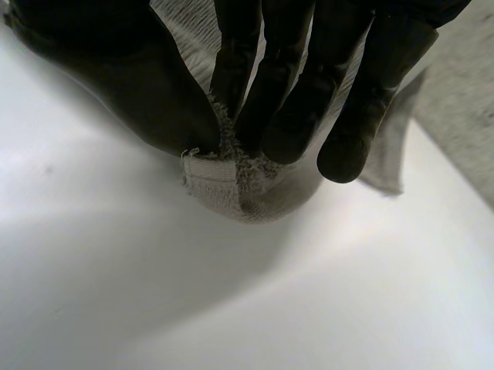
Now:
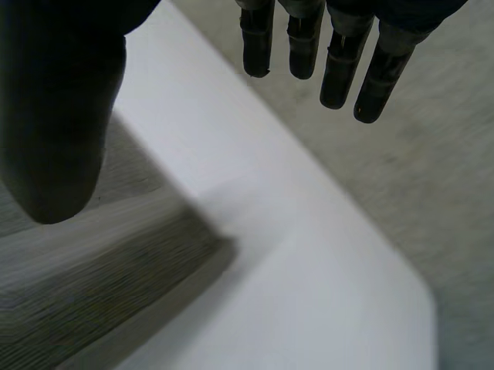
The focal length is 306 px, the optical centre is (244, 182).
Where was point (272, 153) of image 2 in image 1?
[444, 192]
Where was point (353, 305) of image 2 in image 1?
out of view
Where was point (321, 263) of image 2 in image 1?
out of view
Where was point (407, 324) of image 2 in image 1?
out of view
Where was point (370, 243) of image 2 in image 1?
out of view
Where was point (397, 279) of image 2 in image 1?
out of view
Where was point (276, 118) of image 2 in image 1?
[437, 147]
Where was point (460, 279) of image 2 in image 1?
out of view
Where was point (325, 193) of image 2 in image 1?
out of view
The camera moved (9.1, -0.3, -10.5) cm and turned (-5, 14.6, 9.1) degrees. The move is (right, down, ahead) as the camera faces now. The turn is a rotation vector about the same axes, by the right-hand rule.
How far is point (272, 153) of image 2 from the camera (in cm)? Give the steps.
In image 1: (444, 192)
Lens distortion: small
Without the rotation = (444, 192) rotated by (5, -14.6, -9.1) degrees = (345, 143)
Parallax in x = 345 − 272 = 73 px
Pixels from centre = 345 − 244 = 101 px
Depth = (focal length × move right − pixels from centre × move ahead) ÷ parallax = (306 × 9.1 − 101 × (-10.5)) ÷ 73 = (2784.6 − (-1060.5)) ÷ 73 = 3845.1 ÷ 73 = 52.7 cm
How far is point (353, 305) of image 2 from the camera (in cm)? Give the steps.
In image 1: out of view, so can't triangulate
Depth by eye ≈ 37.6 cm
